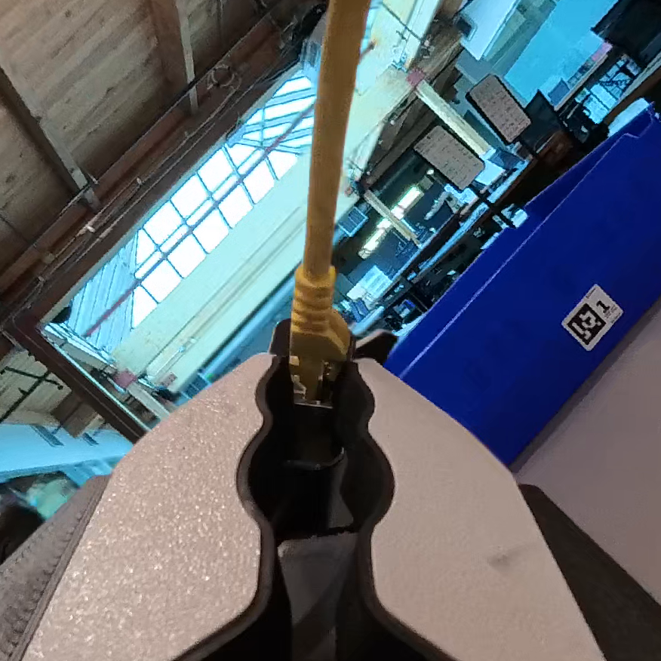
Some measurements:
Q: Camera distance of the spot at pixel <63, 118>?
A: 4544 mm.
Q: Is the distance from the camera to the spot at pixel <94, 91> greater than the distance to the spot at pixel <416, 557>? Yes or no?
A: Yes.
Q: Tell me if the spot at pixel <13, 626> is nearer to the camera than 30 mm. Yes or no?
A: No.
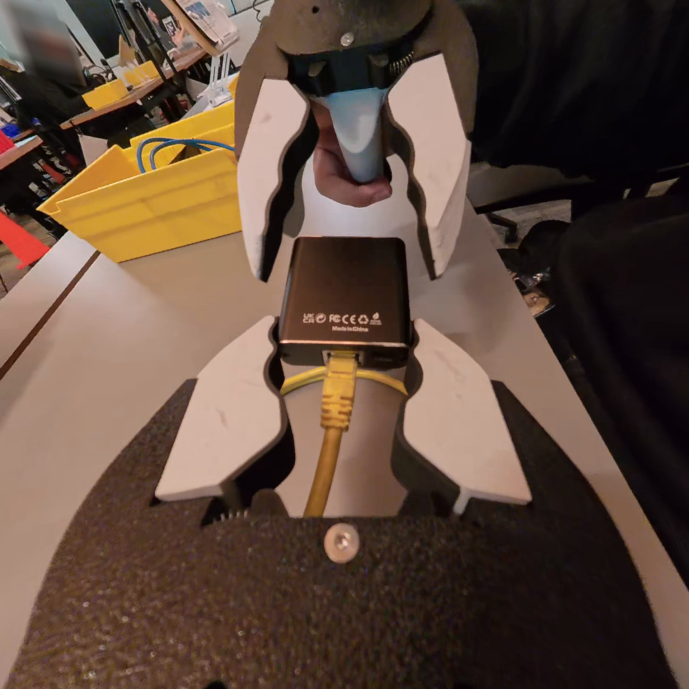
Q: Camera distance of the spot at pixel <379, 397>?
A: 210 mm.
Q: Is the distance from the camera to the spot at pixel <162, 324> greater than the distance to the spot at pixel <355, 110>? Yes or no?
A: Yes.
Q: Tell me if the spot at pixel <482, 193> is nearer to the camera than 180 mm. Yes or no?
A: No.
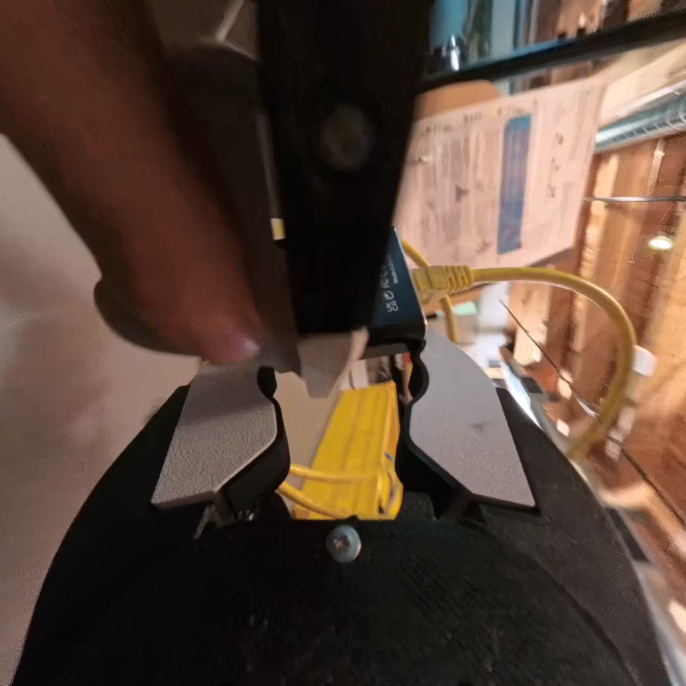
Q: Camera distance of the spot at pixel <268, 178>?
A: 46 mm.
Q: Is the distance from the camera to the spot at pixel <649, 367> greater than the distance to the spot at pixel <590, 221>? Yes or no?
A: No.
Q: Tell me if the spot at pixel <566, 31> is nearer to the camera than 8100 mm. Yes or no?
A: Yes.
